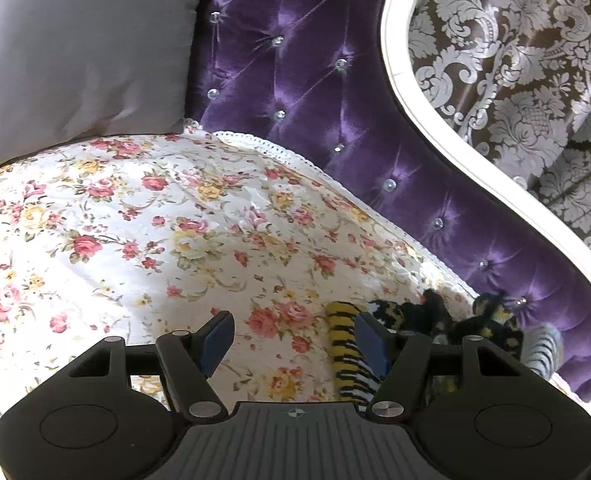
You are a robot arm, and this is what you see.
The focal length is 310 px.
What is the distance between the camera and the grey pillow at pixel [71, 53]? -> 0.166 m
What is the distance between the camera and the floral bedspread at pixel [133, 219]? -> 0.215 m
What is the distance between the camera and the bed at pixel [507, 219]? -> 0.364 m
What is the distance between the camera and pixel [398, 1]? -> 0.327 m
